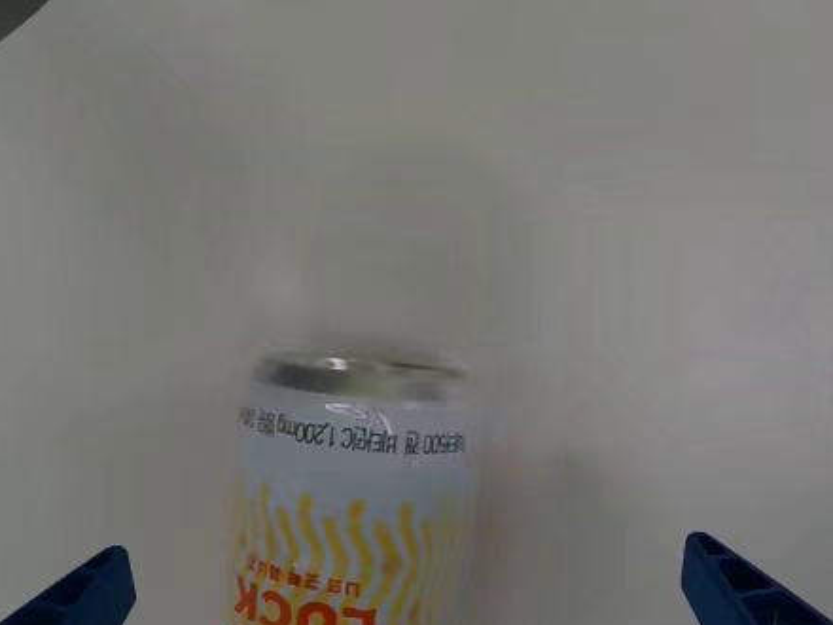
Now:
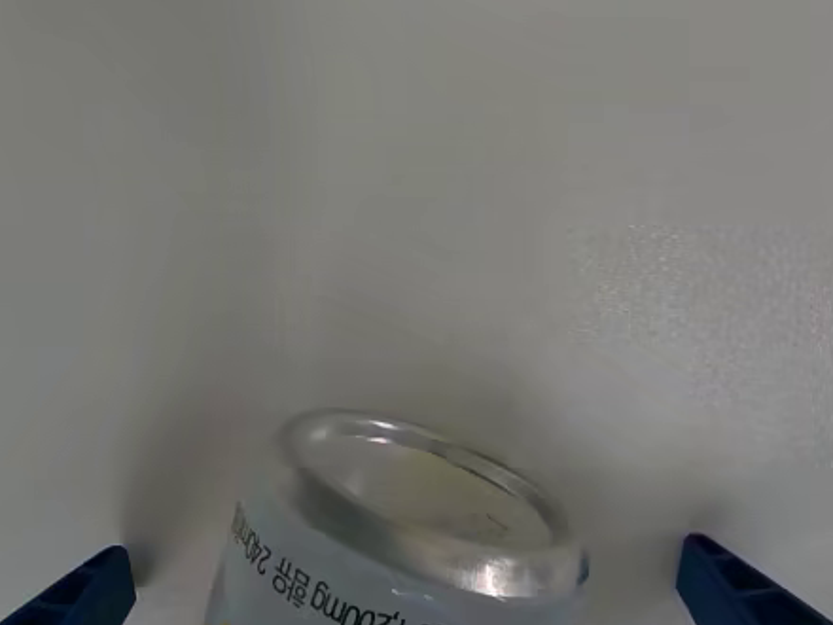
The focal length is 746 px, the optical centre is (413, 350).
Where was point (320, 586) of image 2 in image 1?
[281, 416]
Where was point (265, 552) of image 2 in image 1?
[252, 412]
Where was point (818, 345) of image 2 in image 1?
[630, 238]
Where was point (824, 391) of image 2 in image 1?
[643, 268]
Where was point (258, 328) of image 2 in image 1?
[249, 315]
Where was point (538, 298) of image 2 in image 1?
[429, 251]
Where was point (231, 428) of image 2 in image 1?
[244, 388]
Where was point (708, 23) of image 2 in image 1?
[495, 49]
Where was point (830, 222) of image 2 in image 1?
[612, 153]
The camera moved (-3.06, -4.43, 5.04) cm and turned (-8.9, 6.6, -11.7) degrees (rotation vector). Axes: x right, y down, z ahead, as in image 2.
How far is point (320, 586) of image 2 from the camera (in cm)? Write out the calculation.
In image 1: (281, 416)
Lens distortion: small
Without the rotation = (281, 416) rotated by (8.9, -6.6, 11.7) degrees = (191, 263)
Shift in y = 263 - 586 = -323 px
Pixels from centre = 263 - 350 = -87 px
Depth = (focal length * move down - pixels from centre * move ahead) / shift = (746 * (-4.43) - (-87) * 5.04) / (-323) = (-3304.78 - (-438.48)) / (-323) = -2866.3 / (-323) = 8.9 cm
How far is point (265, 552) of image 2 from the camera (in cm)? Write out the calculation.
In image 1: (252, 412)
Lens distortion: small
Without the rotation = (252, 412) rotated by (8.9, -6.6, 11.7) degrees = (162, 252)
Shift in y = 252 - 552 = -300 px
Pixels from centre = 252 - 350 = -98 px
Depth = (focal length * move down - pixels from centre * move ahead) / shift = (746 * (-4.43) - (-98) * 5.04) / (-300) = (-3304.78 - (-493.92)) / (-300) = -2810.86 / (-300) = 9.4 cm
